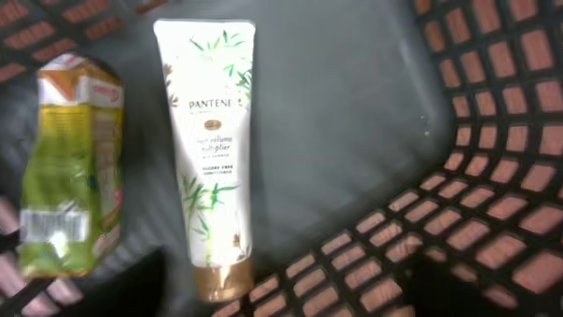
**Question:** What forward distance along the gripper's pointing direction separates the fingertips from the white tube at [207, 150]?
**Answer:** The white tube at [207, 150] is 11.6 cm ahead.

**Question:** left or right of the gripper, the white tube at [207, 150]?
**Answer:** Hmm, left.

